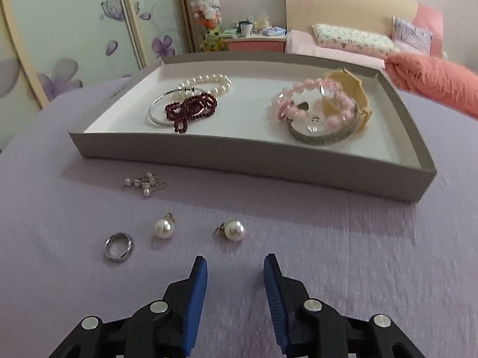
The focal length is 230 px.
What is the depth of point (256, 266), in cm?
12.8
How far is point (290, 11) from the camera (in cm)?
136.8
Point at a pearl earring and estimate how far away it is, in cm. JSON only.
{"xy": [163, 226], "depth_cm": 14.0}
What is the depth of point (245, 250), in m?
0.135
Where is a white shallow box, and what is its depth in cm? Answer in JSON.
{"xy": [104, 135], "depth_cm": 17.3}
